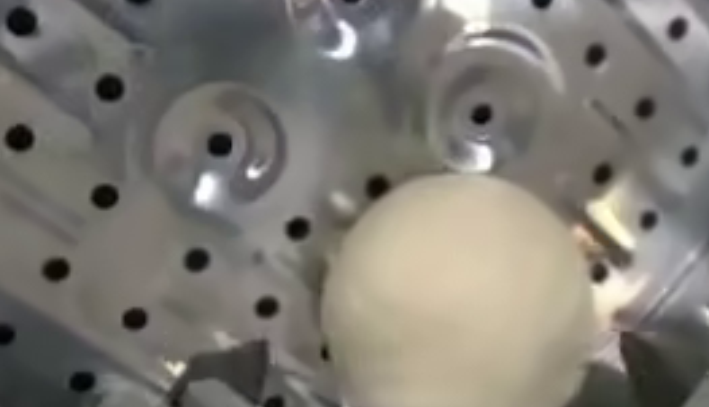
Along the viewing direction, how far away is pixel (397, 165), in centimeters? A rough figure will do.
24

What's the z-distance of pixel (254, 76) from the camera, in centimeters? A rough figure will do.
23

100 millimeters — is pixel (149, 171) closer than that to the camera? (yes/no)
no

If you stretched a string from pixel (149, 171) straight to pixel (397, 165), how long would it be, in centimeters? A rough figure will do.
7

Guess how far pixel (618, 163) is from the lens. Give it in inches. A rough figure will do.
10

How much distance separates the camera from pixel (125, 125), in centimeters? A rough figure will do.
22

